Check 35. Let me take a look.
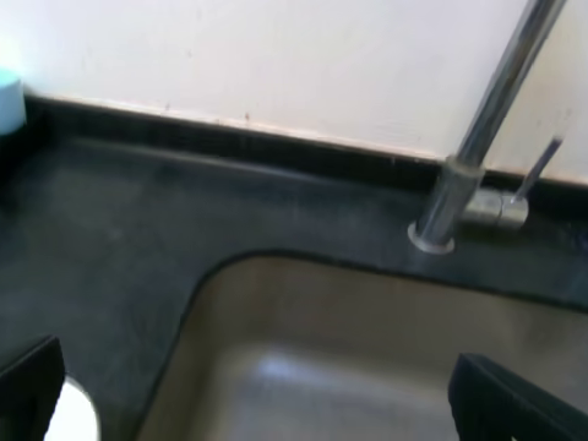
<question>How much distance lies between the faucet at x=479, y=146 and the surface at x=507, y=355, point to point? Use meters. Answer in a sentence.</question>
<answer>That's roughly 0.211 metres.</answer>
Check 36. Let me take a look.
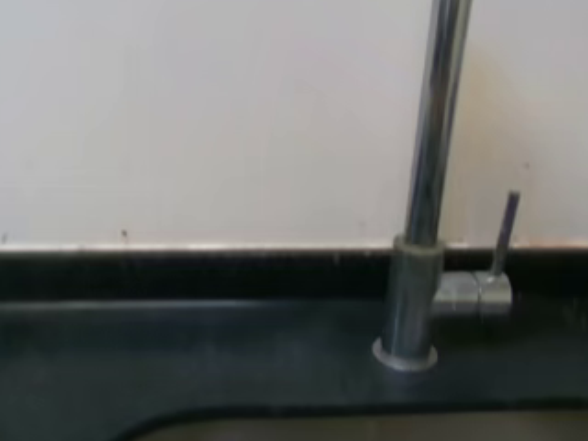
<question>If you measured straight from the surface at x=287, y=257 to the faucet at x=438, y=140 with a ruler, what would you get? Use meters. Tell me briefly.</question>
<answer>Around 0.169 metres.</answer>
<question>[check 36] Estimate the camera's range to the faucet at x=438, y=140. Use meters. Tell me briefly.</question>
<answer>Roughly 0.395 metres from the viewpoint.</answer>
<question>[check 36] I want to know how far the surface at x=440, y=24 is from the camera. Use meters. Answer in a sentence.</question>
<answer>I'd say 0.377 metres.</answer>
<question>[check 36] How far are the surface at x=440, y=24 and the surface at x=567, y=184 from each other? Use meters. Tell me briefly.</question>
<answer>Around 0.226 metres.</answer>
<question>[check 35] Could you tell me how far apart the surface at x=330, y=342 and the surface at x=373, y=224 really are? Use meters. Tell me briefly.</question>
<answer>0.135 metres</answer>
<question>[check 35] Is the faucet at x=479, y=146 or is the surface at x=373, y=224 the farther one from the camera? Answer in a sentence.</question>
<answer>The surface at x=373, y=224 is more distant.</answer>
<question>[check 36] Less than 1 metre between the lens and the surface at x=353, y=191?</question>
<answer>yep</answer>
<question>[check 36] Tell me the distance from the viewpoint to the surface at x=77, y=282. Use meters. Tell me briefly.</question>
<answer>About 0.498 metres.</answer>
